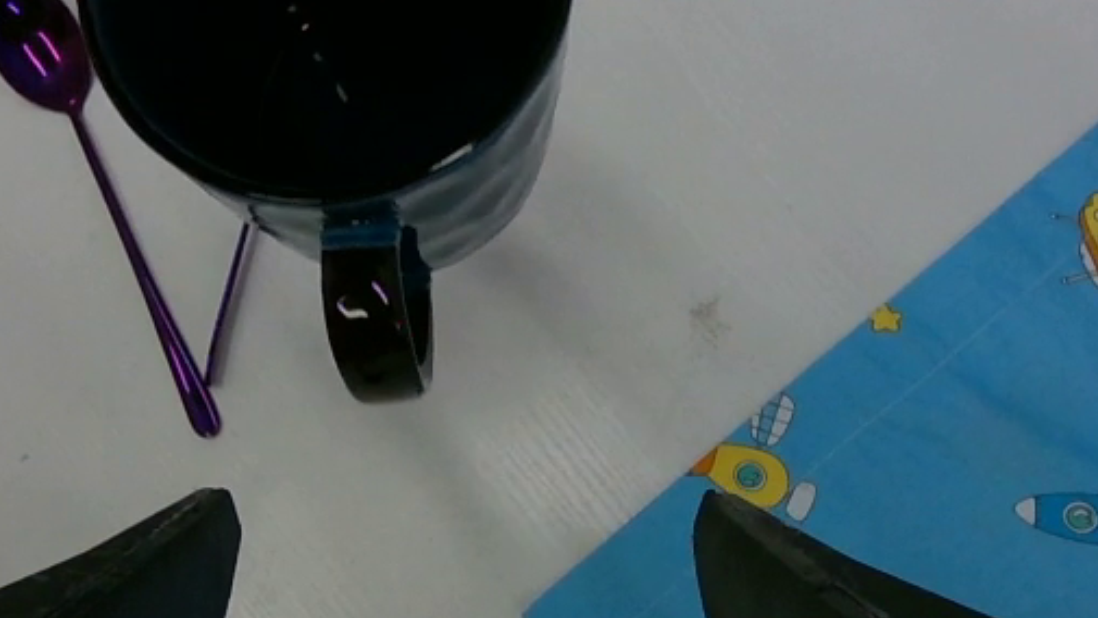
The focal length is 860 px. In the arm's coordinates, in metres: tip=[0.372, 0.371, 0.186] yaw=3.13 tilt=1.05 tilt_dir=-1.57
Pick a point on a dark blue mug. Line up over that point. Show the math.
Dark blue mug: pixel (333, 42)
Where the gripper would land: (486, 530)
Gap right in the image ~ -0.033 m
Gap up in the image ~ 0.119 m
Image right, in the arm's axes = (cos(yaw), sin(yaw)) = (cos(3.13), sin(3.13)) = (-1.000, 0.012)
Image up, in the arm's axes = (-sin(yaw), cos(yaw)) = (-0.012, -1.000)
Move = gap right * image right + gap up * image up = -0.033 * (-1.000, 0.012) + 0.119 * (-0.012, -1.000) = (0.032, -0.119) m
Target = tip + move = (0.372, 0.371) + (0.032, -0.119) = (0.404, 0.252) m
Length of the move = sqrt(0.032**2 + (-0.119)**2) = 0.123 m
Already lined up (within 0.02 m)? 0.123 >= 0.02, so no
